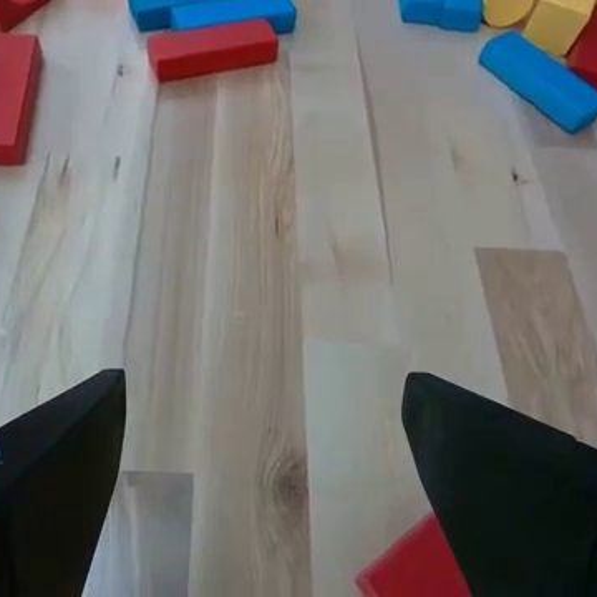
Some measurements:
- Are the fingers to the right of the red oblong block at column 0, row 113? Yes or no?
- yes
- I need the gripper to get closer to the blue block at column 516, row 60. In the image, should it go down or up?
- up
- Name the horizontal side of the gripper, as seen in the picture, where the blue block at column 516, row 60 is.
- right
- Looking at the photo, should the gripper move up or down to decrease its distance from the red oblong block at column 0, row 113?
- up
